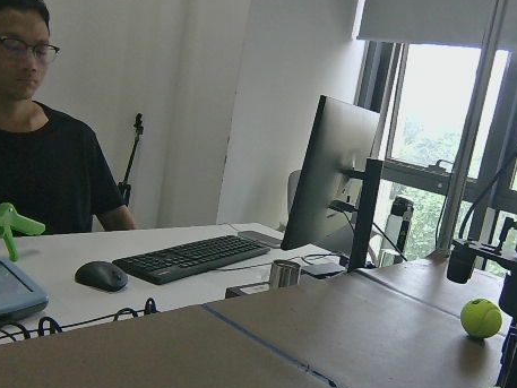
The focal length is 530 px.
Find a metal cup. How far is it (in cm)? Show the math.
Position in the image: (284, 269)
Opposite edges: (269, 274), (299, 274)
Apparent span = 299 - 269 = 30 px
Real span: about 5.6 cm
Distance from the camera = focal length * real span / apparent span = 530 * 5.6 / 30 = 98.9 cm
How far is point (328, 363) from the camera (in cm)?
68.4
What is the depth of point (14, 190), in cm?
132.9
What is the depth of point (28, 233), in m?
1.135
